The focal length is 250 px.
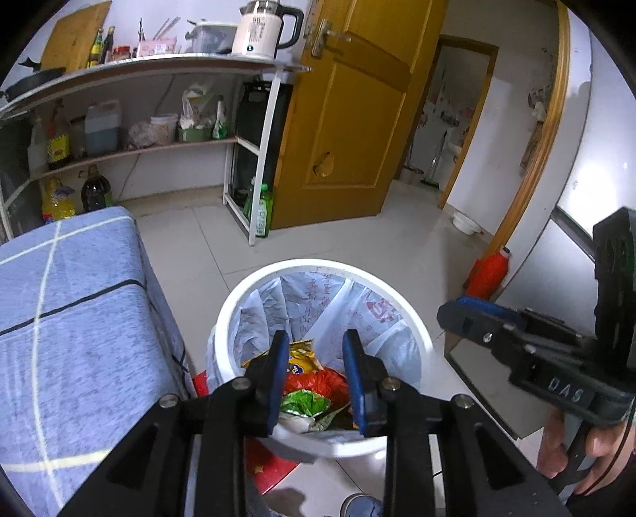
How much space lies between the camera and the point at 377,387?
8.1 cm

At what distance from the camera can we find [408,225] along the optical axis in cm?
158.9

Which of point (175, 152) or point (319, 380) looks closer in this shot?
point (319, 380)

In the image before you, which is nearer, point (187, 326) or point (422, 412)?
point (422, 412)

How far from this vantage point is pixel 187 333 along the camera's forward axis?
621mm

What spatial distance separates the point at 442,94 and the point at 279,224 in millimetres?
2981

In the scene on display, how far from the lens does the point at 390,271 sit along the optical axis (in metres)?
1.10

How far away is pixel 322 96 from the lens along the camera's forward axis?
0.79m

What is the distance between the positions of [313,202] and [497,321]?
1.12m

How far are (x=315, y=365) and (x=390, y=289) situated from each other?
15.5 cm

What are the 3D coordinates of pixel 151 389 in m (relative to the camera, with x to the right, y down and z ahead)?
(-0.120, 0.085, 0.136)

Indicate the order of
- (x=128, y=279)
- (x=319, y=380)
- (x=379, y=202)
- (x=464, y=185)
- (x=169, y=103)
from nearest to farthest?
(x=128, y=279) < (x=319, y=380) < (x=169, y=103) < (x=379, y=202) < (x=464, y=185)

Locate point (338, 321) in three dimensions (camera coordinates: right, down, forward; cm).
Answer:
(3.5, 7.0, 34.7)

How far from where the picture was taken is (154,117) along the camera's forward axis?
2.153ft

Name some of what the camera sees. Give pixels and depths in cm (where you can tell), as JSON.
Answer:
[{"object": "yellow door", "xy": [350, 119], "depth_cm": 94.2}, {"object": "white trash bin", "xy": [242, 294], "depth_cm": 25.5}, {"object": "blue checked cloth", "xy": [67, 318]}, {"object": "kettle", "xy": [262, 28]}, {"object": "orange container", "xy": [487, 274], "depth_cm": 89.2}]

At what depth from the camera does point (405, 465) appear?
0.145ft

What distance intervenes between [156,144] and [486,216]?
251.5 centimetres

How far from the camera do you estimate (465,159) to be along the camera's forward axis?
1822 millimetres
